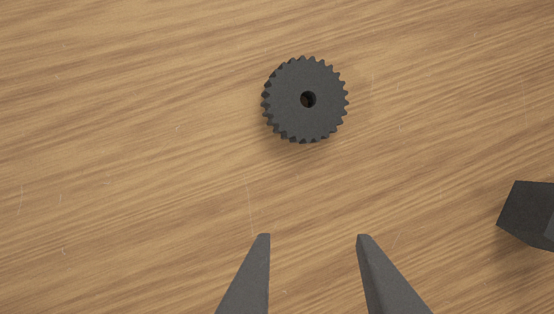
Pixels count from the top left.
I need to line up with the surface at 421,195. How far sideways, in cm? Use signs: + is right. +8.1
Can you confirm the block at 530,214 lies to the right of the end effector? yep
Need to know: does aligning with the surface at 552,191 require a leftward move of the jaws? nope
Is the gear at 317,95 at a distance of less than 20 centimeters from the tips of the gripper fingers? yep
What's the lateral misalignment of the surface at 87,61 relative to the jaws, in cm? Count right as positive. -11.1
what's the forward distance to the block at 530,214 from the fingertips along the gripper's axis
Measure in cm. 9.3
